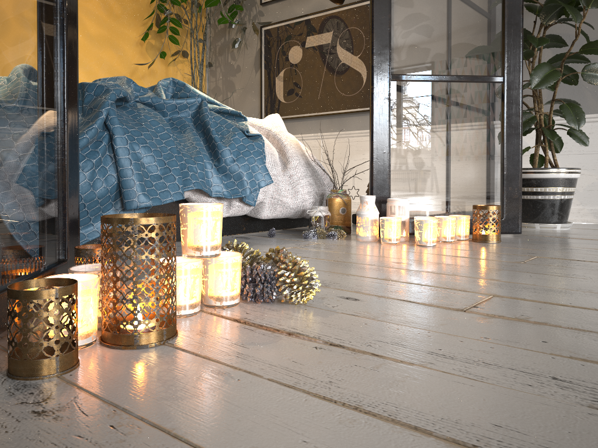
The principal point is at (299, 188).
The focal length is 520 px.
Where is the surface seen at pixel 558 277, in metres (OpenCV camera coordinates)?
(0.64, 0.22, 1.27)

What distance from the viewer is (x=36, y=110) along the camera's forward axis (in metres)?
0.92

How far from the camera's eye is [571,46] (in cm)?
226

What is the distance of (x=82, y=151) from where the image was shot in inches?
61.4

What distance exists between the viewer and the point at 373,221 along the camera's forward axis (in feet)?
6.54

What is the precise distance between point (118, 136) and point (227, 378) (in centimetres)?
118

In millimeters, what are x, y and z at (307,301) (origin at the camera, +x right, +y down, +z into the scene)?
(17, 224, 1028)

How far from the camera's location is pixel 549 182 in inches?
95.7

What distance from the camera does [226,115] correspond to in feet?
7.79

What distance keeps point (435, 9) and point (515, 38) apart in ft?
1.17

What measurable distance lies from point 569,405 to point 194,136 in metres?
1.67

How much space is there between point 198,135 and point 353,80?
2.02 metres

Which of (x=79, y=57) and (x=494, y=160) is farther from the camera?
(x=79, y=57)

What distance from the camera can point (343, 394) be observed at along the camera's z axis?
0.59 metres

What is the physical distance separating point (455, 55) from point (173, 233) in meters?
1.72

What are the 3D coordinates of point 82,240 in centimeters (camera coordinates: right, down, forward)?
(-67, 16, 160)

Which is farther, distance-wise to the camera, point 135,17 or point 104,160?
point 135,17

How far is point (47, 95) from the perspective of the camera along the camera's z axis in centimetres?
98

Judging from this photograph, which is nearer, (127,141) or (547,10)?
(127,141)

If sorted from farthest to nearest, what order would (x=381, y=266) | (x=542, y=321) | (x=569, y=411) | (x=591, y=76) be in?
(x=591, y=76) > (x=381, y=266) > (x=542, y=321) > (x=569, y=411)

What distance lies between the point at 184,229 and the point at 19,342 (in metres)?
0.35

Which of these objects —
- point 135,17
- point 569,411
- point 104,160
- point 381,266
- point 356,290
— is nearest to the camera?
point 569,411

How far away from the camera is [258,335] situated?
2.67 feet
